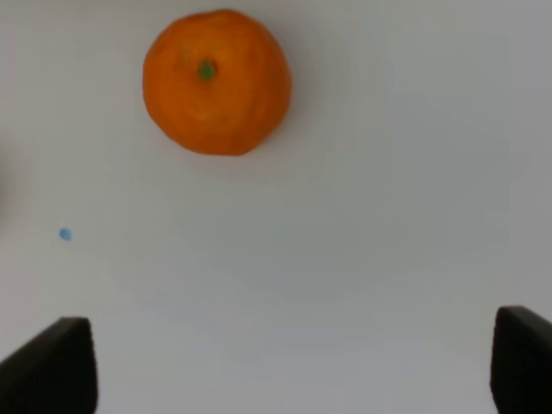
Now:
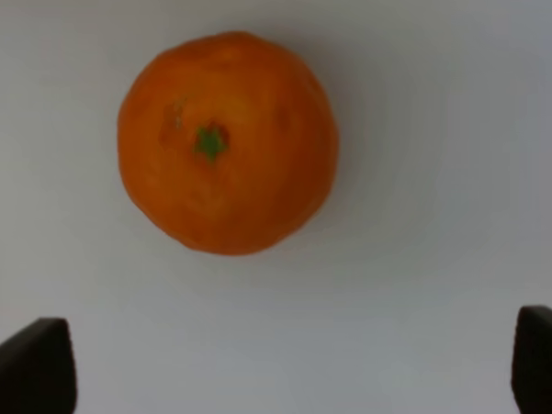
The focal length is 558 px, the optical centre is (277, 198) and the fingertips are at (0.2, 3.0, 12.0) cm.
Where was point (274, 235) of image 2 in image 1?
[248, 141]
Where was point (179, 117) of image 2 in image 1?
[186, 54]
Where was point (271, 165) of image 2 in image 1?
[243, 84]
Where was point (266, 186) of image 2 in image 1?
[241, 98]
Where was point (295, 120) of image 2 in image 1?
[258, 56]
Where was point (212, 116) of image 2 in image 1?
[208, 53]
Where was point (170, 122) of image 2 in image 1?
[180, 57]
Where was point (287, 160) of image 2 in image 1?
[254, 81]
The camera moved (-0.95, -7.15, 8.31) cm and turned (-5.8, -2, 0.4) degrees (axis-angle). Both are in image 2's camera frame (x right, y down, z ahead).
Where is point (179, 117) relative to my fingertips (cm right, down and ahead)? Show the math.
Same point in image 1: (186, 54)
Lens distortion: small
With the camera's turn undone = (186, 54) rotated by (5.8, 2, -0.4) degrees = (202, -7)
Parallax in y = -7 - 117 = -124 px
Pixels from centre = -7 - 198 = -205 px
Depth = (focal length * move down - pixels from centre * move ahead) / parallax = (558 * (-7.15) - (-205) * 8.31) / (-124) = (-3989.7 - (-1703.55)) / (-124) = -2286.15 / (-124) = 18.4 cm
Right of the camera = (x - centre x) * depth / focal length = (179 - 277) * 18.4 / 558 = -3.2 cm
Down from the camera = (y - centre y) * depth / focal length = (117 - 198) * 18.4 / 558 = -2.7 cm
Offset = (right, down, depth) - fingertips = (-3.2, -2.7, 18.4) - (0.2, 3.0, 12.0) = (-3.4, -5.7, 6.4) cm
Would closing now pinch that exact spot? no
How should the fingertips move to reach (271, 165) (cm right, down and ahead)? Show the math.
Same point in image 1: (243, 84)
Lens distortion: small
With the camera's turn undone = (243, 84) rotated by (5.8, 2, -0.4) degrees = (261, 24)
Parallax in y = 24 - 165 = -141 px
Pixels from centre = 24 - 198 = -174 px
Depth = (focal length * move down - pixels from centre * move ahead) / parallax = (558 * (-7.15) - (-174) * 8.31) / (-141) = (-3989.7 - (-1445.94)) / (-141) = -2543.76 / (-141) = 18.0 cm
Right of the camera = (x - centre x) * depth / focal length = (271 - 277) * 18.0 / 558 = -0.2 cm
Down from the camera = (y - centre y) * depth / focal length = (165 - 198) * 18.0 / 558 = -1.1 cm
Offset = (right, down, depth) - fingertips = (-0.2, -1.1, 18.0) - (0.2, 3.0, 12.0) = (-0.4, -4.1, 6.0) cm
Would closing now pinch that exact spot? no
